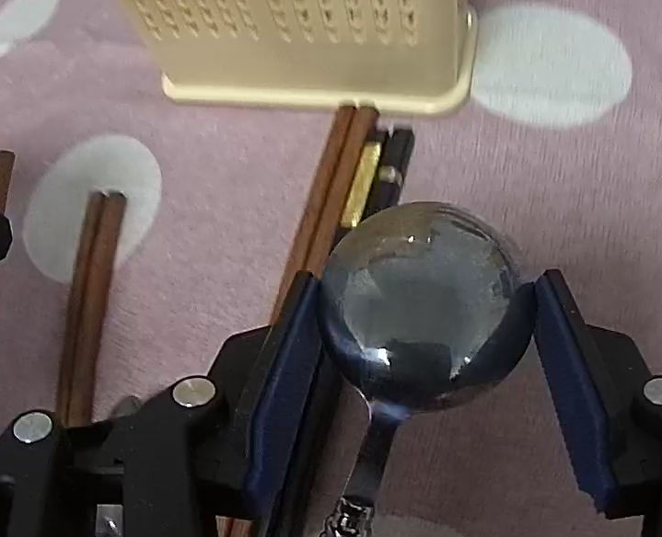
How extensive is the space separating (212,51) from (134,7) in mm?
36

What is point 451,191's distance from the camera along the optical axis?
7.30 inches

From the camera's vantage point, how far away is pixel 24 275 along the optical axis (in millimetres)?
211

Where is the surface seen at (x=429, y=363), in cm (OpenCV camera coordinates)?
(1.8, 1.9, 10.8)

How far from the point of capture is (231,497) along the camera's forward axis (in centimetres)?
7.3

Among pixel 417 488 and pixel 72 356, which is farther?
pixel 72 356

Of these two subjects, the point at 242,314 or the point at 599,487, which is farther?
the point at 242,314

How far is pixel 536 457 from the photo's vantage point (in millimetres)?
144

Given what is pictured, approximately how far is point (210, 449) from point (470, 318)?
0.056 m

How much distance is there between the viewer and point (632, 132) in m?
0.177

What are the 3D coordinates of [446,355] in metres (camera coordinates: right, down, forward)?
(0.022, 0.017, 0.108)

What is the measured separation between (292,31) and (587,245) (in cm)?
12.2

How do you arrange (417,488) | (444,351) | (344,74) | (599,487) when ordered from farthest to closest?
(344,74) → (417,488) → (444,351) → (599,487)

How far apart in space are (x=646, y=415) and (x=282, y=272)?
0.132m

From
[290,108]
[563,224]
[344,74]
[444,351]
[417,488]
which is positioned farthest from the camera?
[290,108]

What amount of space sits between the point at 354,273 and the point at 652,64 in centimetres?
16.2

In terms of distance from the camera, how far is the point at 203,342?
0.183 meters

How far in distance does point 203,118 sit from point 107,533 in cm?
16.3

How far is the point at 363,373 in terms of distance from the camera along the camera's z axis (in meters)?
0.112

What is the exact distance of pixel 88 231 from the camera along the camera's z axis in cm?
20.7

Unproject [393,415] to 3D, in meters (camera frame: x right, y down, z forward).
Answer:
(0.012, 0.031, 0.116)

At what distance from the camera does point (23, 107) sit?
26.1 centimetres

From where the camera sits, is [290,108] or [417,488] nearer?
[417,488]
